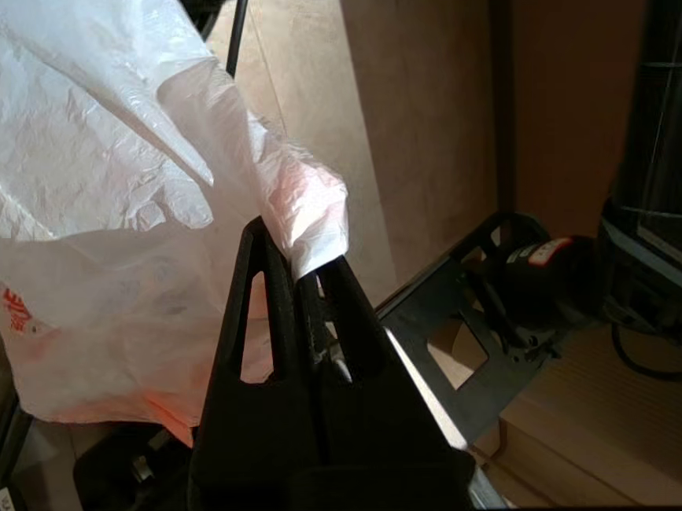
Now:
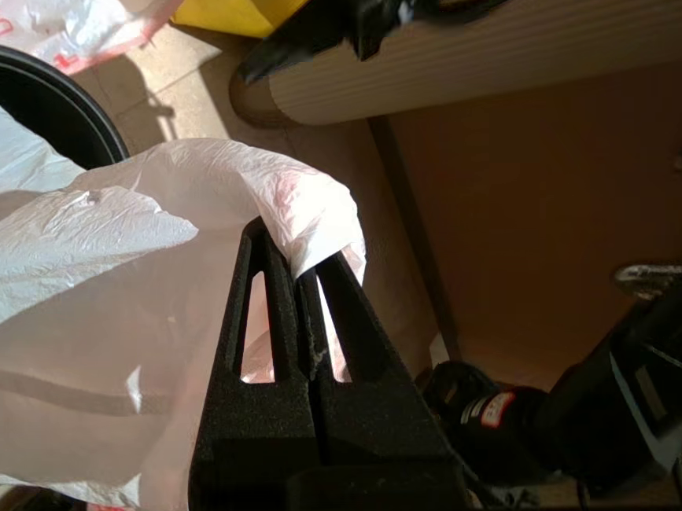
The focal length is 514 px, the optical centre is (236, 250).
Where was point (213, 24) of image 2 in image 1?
out of view
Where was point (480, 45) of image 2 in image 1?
out of view
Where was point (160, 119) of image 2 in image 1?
out of view
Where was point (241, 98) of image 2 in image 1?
out of view
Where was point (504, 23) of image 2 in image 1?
out of view
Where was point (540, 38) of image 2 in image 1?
out of view
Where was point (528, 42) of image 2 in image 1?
out of view
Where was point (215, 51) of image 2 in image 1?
out of view
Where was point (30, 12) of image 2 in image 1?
out of view
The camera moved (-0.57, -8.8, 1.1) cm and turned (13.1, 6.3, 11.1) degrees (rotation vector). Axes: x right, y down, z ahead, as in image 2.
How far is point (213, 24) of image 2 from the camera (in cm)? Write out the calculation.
In image 1: out of view, so can't triangulate
Depth by eye: about 79.8 cm
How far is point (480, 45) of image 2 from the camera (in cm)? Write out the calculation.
In image 1: out of view, so can't triangulate
Depth by eye: about 57.7 cm
